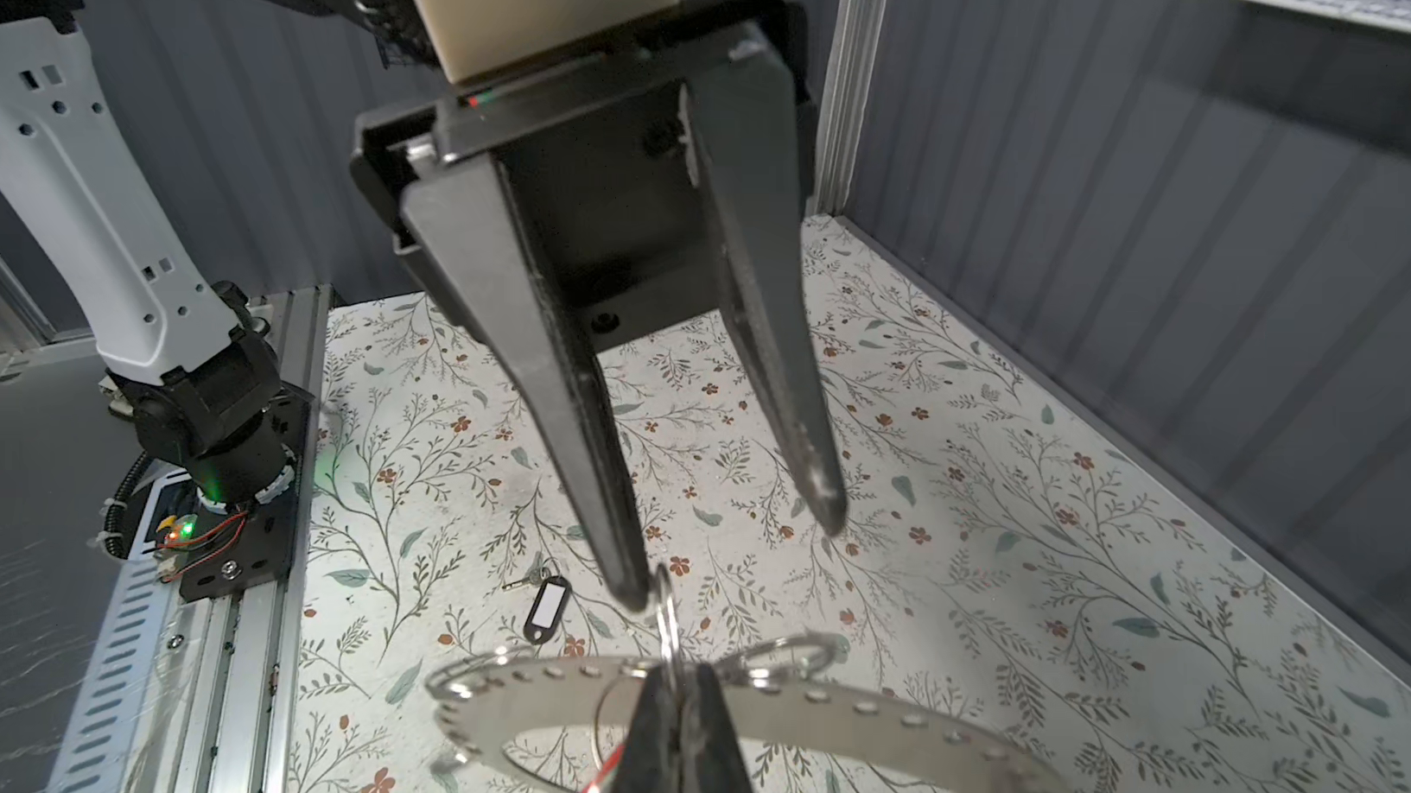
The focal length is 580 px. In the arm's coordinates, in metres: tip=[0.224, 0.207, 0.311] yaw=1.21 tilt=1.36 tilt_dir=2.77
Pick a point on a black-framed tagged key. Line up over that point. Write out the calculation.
Black-framed tagged key: at (546, 607)
Going straight down, the gripper lands: below the picture
Error right in the picture ≈ -0.082 m
Error up in the picture ≈ 0.187 m
Picture right, in the arm's axes = (cos(yaw), sin(yaw)) = (cos(1.21), sin(1.21)) = (0.353, 0.936)
Picture up, in the arm's axes = (-sin(yaw), cos(yaw)) = (-0.936, 0.353)
Move = error right × picture right + error up × picture up = -0.082 × (0.353, 0.936) + 0.187 × (-0.936, 0.353) = (-0.204, -0.011) m
Target = tip + move = (0.224, 0.207) + (-0.204, -0.011) = (0.020, 0.196) m
Length of the move = √((-0.204)² + (-0.011)²) = 0.204 m
Already lined up (within 0.02 m)? 0.204 ≥ 0.02, so no
